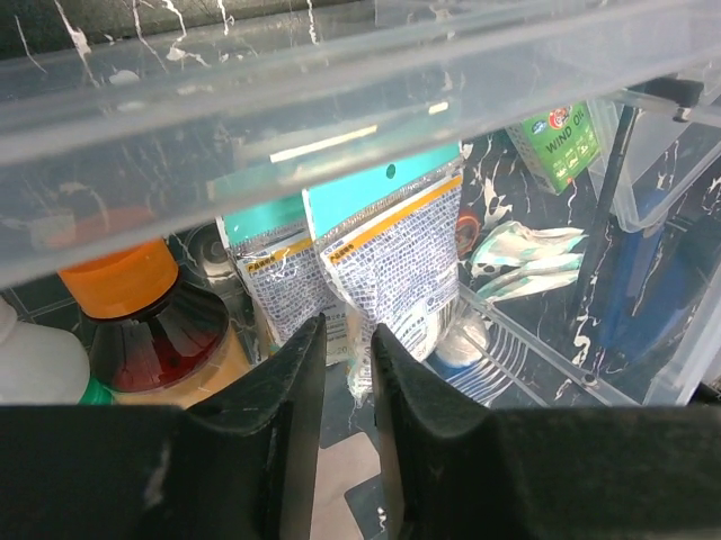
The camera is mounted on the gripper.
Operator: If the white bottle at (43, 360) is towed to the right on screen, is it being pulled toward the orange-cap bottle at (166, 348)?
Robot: yes
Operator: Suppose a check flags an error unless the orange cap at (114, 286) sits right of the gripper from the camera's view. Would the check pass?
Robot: no
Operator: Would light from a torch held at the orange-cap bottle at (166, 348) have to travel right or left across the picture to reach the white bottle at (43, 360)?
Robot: left
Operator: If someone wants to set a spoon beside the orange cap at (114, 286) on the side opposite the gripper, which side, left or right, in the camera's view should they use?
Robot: left
